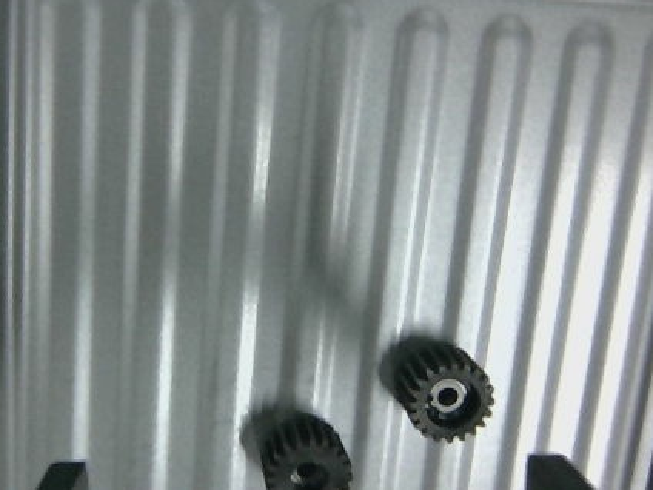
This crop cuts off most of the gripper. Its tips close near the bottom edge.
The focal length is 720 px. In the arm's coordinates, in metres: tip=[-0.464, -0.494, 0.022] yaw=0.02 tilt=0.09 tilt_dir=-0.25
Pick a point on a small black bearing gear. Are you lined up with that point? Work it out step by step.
Small black bearing gear: at (305, 463)
Going straight down, the gripper lands at: (294, 449)
Gap right in the image ~ 0.004 m
Gap up in the image ~ -0.006 m
Image right, in the arm's axes = (cos(yaw), sin(yaw)) = (cos(0.02), sin(0.02)) = (1.000, 0.020)
Image up, in the arm's axes = (-sin(yaw), cos(yaw)) = (-0.020, 1.000)
Move = gap right * image right + gap up * image up = 0.004 * (1.000, 0.020) + (-0.006) * (-0.020, 1.000) = (0.004, -0.006) m
New position = tip + move = (-0.464, -0.494) + (0.004, -0.006) = (-0.460, -0.500) m
Distance to move = sqrt(0.004**2 + (-0.006)**2) = 0.007 m
Lined up (within 0.02 m)? 0.007 < 0.02, so yes
